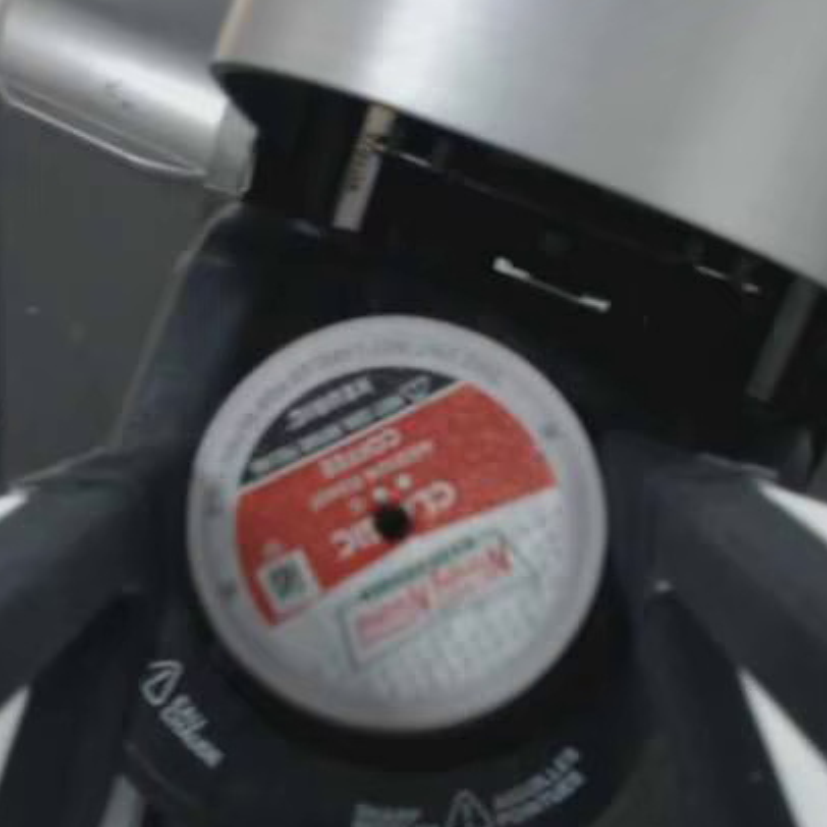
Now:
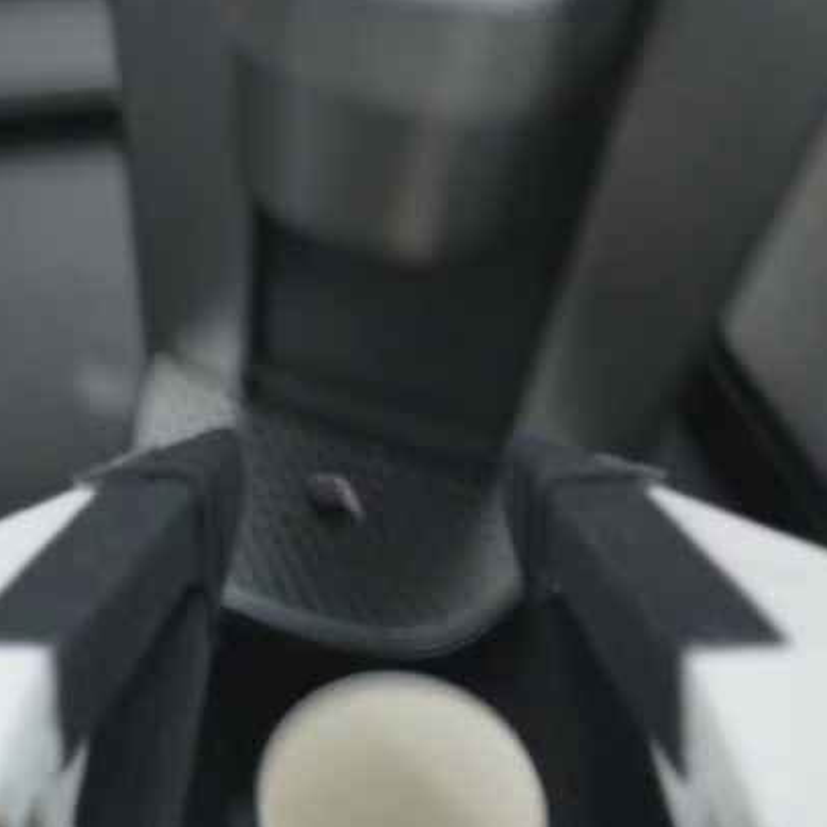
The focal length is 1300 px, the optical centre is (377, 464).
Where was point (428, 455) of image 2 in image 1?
out of view
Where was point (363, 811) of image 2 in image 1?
out of view
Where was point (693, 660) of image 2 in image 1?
on the gripper
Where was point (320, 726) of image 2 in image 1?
out of view
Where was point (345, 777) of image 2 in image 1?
out of view
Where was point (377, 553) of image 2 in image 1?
out of view
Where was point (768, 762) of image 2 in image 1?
on the gripper
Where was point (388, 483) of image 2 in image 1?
out of view
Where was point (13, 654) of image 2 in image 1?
on the gripper
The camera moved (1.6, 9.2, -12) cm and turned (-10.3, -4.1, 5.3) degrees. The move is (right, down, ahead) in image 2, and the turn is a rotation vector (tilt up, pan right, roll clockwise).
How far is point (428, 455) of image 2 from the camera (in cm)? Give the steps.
In image 1: out of view, so can't triangulate
Depth by eye ≈ 52.1 cm
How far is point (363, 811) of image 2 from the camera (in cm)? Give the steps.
In image 1: out of view, so can't triangulate
Depth by eye ≈ 42.0 cm
